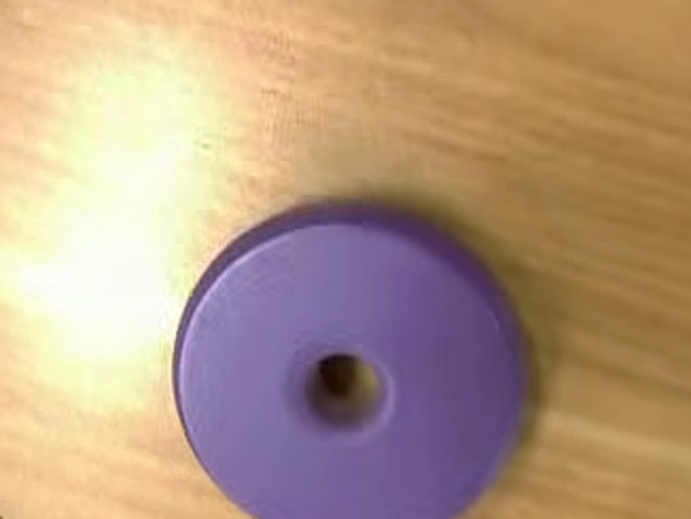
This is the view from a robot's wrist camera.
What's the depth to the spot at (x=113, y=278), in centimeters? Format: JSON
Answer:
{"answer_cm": 19.9}
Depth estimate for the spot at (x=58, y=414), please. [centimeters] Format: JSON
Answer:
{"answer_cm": 20.9}
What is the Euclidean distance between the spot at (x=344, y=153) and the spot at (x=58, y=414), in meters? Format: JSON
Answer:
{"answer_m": 0.097}
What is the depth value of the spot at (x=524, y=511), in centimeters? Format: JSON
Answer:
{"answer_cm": 19.5}
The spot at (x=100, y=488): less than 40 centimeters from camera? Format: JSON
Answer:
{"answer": true}
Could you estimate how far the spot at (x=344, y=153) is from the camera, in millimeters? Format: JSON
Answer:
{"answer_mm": 184}
